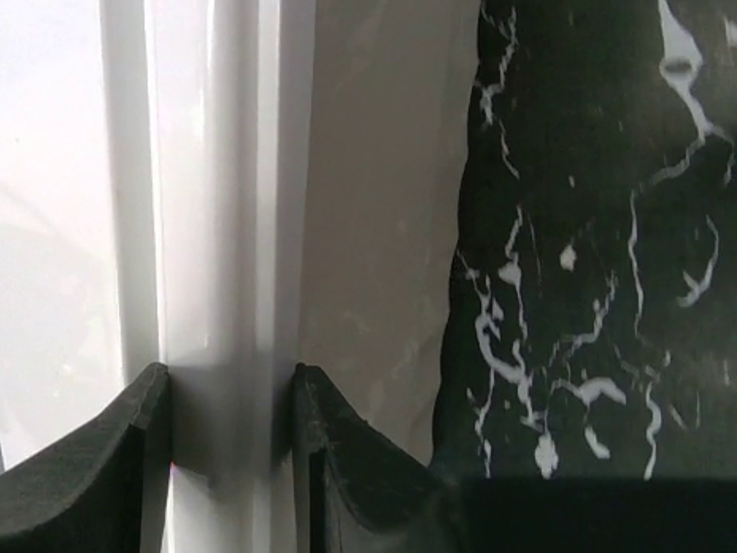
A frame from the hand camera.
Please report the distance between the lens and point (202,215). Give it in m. 0.12
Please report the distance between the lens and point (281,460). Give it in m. 0.14
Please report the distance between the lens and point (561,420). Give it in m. 0.26
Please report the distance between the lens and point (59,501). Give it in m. 0.07
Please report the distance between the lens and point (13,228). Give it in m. 0.15
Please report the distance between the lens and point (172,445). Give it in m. 0.13
